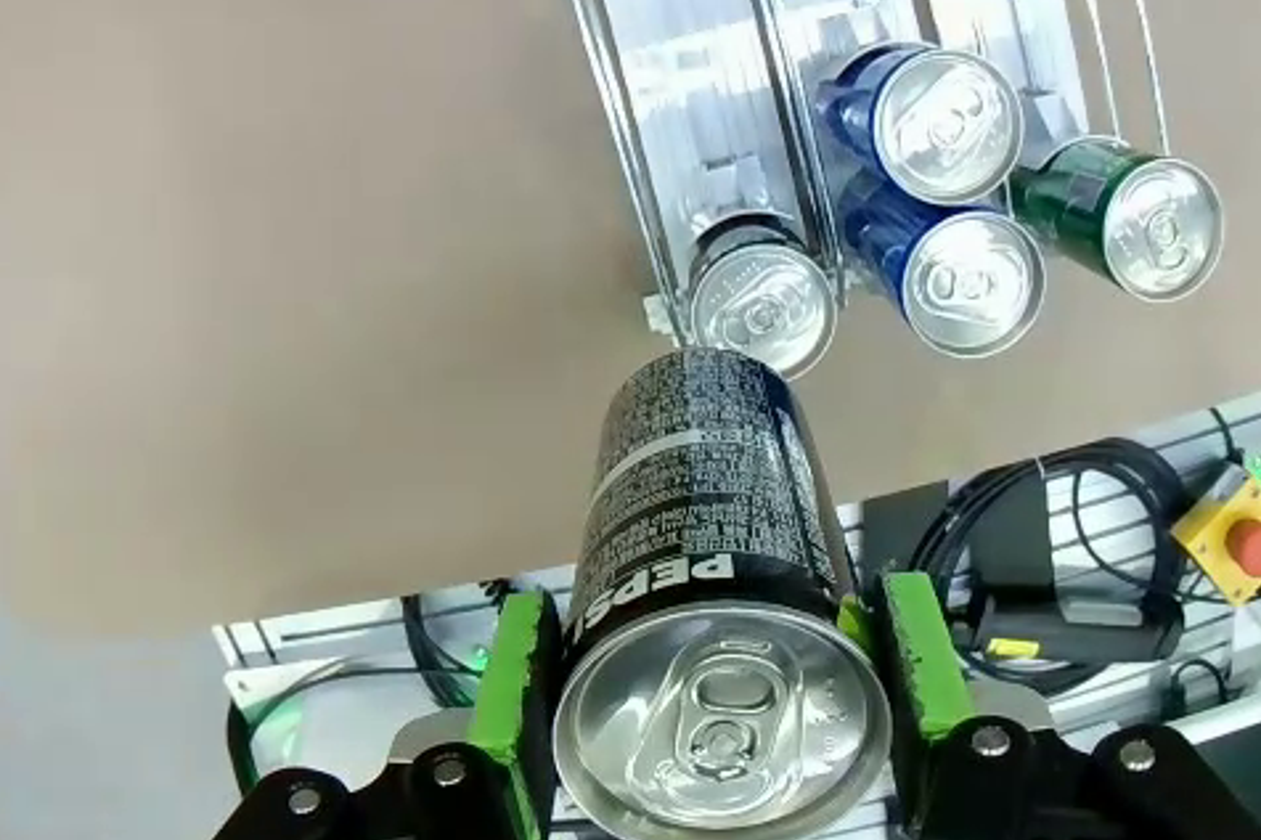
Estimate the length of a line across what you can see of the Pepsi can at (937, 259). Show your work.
True size ≈ 4.4 cm
Endpoints: (916, 330), (953, 209)
Apparent size = √((953 - 916)² + (330 - 209)²) = 127 px
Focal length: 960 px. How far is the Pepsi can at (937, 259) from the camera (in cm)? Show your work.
Distance = focal length × true size / apparent size = 960 × 4.4 / 127 = 33.3 cm
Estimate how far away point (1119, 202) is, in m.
0.306
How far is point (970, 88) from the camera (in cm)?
29.6
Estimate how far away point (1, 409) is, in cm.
49.5
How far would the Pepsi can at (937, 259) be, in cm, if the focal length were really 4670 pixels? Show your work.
Distance = focal length × true size / apparent size = 4670 × 4.4 / 127 = 161.8 cm
